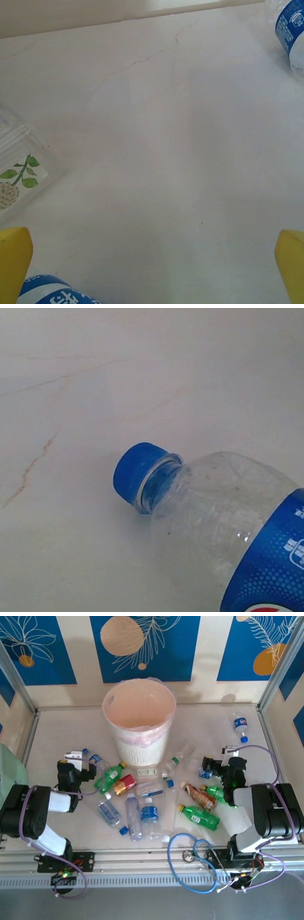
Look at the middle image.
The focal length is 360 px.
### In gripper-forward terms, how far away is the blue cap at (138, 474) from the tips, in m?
~0.067 m

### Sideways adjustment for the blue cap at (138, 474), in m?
right: 0.006 m

